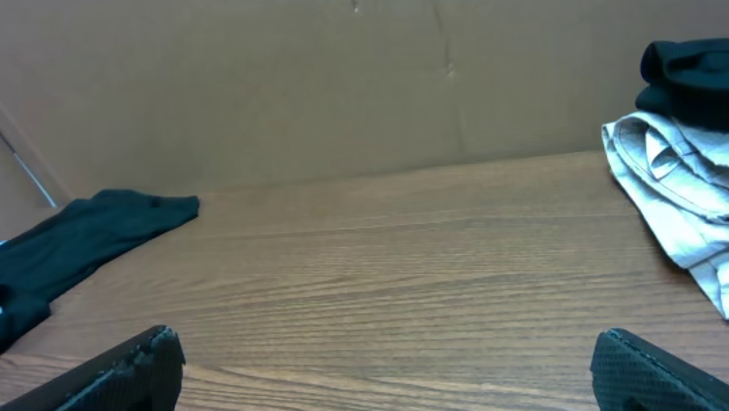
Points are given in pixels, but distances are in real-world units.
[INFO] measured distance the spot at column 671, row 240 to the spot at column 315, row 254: 0.348m
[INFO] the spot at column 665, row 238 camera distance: 0.331m
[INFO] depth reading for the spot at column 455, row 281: 0.403m
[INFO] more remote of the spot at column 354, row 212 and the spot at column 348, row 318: the spot at column 354, row 212
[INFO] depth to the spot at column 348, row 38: 0.576m
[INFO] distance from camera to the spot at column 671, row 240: 0.326m
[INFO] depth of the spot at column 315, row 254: 0.512m
